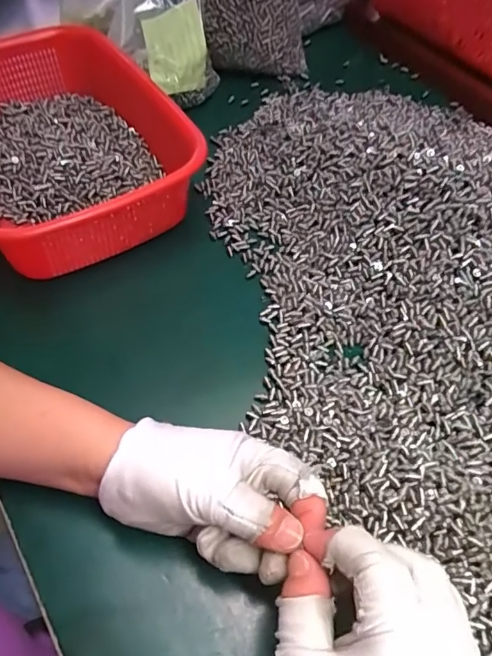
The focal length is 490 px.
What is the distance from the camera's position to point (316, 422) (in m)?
0.328

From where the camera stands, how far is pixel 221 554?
237 millimetres

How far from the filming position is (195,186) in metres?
0.472

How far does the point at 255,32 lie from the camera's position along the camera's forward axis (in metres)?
0.542

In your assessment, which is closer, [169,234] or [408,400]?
[408,400]

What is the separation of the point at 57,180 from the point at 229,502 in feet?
1.101

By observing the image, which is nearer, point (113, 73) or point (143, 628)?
point (143, 628)

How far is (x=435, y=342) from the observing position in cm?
36.7

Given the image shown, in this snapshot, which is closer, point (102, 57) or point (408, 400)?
point (408, 400)

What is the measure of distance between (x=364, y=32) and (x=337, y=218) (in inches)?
14.75

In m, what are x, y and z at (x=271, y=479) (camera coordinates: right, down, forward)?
(0.014, 0.081, 0.256)

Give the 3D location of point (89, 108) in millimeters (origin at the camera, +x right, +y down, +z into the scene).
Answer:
(-168, -233, 520)

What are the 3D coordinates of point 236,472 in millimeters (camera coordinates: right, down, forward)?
(-5, 74, 244)

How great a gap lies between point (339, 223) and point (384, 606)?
316 millimetres

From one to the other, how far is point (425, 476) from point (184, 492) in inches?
6.36

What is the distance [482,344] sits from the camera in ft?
1.206

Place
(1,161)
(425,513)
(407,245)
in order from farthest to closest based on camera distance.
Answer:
1. (1,161)
2. (407,245)
3. (425,513)

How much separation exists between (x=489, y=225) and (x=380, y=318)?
0.109 meters

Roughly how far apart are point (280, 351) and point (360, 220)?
14.0 centimetres

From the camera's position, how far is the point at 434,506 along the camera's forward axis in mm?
296

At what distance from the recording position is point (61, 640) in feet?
0.834

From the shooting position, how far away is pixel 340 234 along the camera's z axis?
1.408 ft

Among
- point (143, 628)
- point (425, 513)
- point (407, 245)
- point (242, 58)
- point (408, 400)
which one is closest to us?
point (143, 628)
